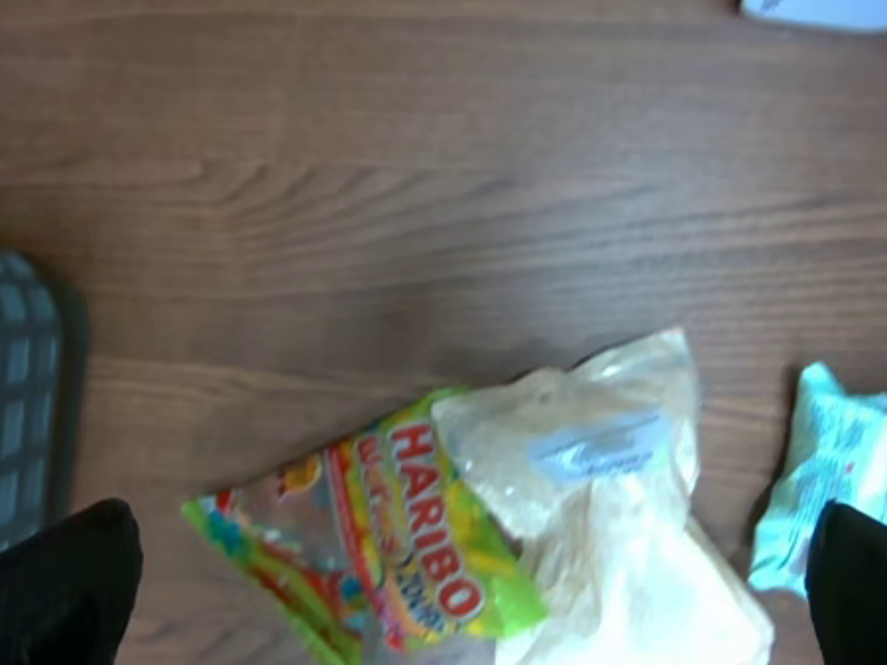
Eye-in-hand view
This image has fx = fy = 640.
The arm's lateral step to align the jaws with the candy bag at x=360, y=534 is 5.5 centimetres left.
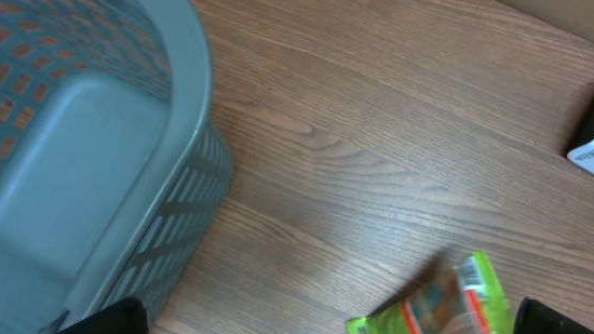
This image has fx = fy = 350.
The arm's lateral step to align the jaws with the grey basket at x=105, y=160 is 27.7 centimetres left.
